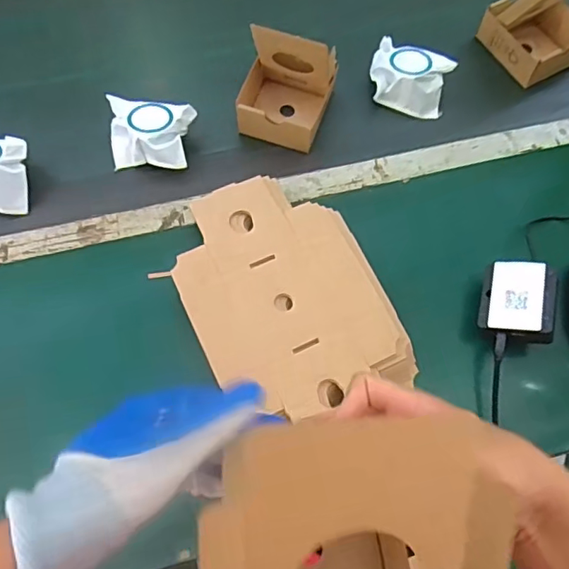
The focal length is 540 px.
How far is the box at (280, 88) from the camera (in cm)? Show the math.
Endpoints: (297, 35), (267, 142)
True size ≈ 13.5 cm
Size in the image = sqrt((297 - 267)^2 + (142 - 35)^2) = 111 px
Depth = focal length * true size / size in the image = 540 * 13.5 / 111 = 65.7 cm
